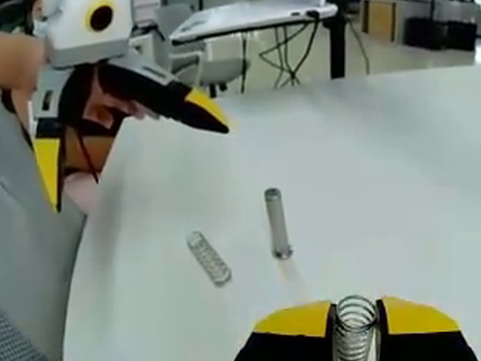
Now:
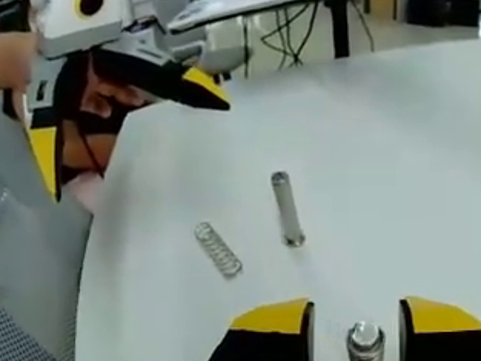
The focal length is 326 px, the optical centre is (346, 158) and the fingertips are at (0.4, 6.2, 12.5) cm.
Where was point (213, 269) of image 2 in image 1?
[203, 276]
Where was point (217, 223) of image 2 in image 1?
[209, 233]
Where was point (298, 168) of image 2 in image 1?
[289, 184]
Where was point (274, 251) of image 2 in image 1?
[263, 261]
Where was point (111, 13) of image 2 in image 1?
[119, 29]
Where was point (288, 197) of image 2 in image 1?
[279, 212]
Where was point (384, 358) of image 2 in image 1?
out of view
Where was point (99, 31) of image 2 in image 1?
[106, 46]
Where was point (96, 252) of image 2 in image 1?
[88, 253]
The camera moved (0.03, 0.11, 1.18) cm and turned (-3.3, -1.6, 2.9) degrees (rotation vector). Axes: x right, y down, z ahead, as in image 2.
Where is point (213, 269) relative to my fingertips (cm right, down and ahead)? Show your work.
In image 1: (203, 276)
Lens distortion: too large to triangulate
Depth by eye ≈ 21.2 cm
Right of the camera ≈ -9.6 cm
Down from the camera ≈ 8.0 cm
Offset = (right, down, depth) − fingertips = (-9.6, 8.0, 21.2) − (0.4, 6.2, 12.5) = (-10.0, 1.8, 8.7) cm
Between the fingers? no
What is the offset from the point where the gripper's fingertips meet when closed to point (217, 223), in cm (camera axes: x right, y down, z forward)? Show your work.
In image 1: (209, 233)
Lens distortion: too large to triangulate
Depth by eye ≈ 25.2 cm
Right of the camera ≈ -10.7 cm
Down from the camera ≈ 5.4 cm
Offset = (right, down, depth) − fingertips = (-10.7, 5.4, 25.2) − (0.4, 6.2, 12.5) = (-11.1, -0.8, 12.7) cm
Between the fingers? no
